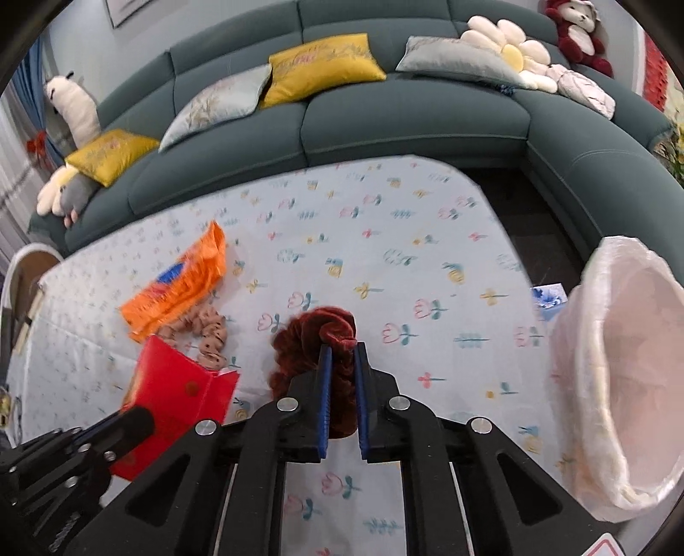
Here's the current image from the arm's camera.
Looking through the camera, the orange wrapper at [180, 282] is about 22.3 centimetres away.
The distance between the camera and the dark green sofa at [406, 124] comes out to 59.1 centimetres.
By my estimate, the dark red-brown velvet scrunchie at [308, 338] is 13.0 centimetres from the camera.
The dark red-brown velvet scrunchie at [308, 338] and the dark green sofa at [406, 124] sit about 67.4 centimetres from each other.
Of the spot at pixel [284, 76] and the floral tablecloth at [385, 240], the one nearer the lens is the floral tablecloth at [385, 240].
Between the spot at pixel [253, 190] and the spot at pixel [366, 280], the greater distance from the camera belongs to the spot at pixel [253, 190].
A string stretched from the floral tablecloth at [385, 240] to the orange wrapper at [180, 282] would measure 19.8 centimetres.
